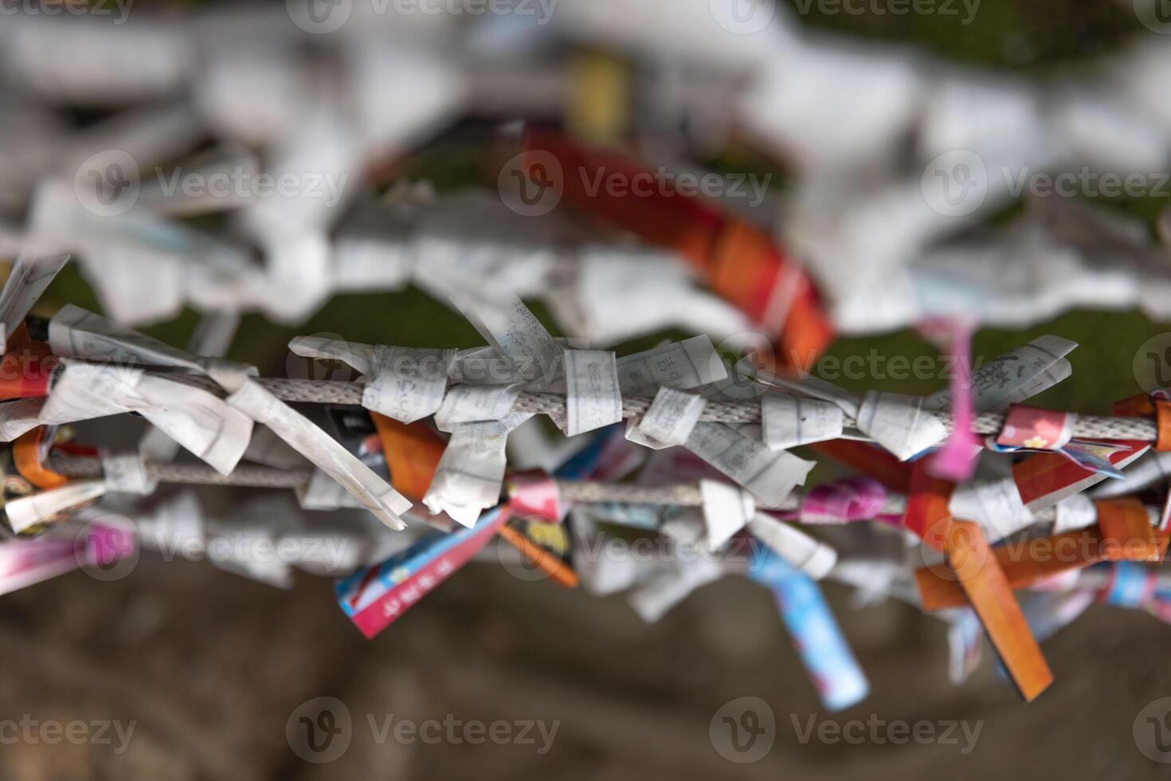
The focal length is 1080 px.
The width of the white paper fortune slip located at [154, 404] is 1.2cm.
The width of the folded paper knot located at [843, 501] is 1.3cm.
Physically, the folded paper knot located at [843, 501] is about 2.6cm in length.
